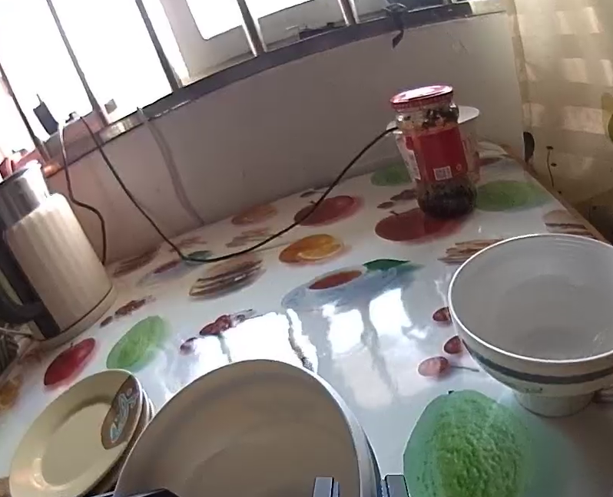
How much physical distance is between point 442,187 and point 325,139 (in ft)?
0.90

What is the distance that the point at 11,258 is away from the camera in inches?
21.04

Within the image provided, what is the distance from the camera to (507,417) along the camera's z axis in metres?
0.24

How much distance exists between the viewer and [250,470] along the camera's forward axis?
15.9cm

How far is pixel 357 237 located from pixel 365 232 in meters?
0.01

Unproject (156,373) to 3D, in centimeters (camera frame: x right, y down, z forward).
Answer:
(-14.3, 11.2, 41.8)

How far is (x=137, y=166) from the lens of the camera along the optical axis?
0.74m

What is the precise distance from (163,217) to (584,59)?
0.66m

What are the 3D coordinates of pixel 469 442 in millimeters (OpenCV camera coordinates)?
(91, 106, 234)

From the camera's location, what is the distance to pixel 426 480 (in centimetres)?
22.3

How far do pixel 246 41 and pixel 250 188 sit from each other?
25.1 centimetres

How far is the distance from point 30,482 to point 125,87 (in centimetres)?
61.6

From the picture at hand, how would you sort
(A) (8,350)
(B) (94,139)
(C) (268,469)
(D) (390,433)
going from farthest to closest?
(B) (94,139) > (A) (8,350) > (D) (390,433) > (C) (268,469)

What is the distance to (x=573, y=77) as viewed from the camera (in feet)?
1.55

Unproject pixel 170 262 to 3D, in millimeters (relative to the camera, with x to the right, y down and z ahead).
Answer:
(-199, 15, 680)

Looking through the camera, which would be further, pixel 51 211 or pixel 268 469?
pixel 51 211

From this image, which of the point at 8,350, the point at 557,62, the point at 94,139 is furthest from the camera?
the point at 94,139

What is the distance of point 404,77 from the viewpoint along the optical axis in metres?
0.65

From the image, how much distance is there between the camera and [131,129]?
721mm

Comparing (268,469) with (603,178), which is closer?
(268,469)

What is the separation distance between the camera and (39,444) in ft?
1.13

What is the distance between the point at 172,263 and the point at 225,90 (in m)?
0.27

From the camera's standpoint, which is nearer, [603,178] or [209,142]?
[603,178]
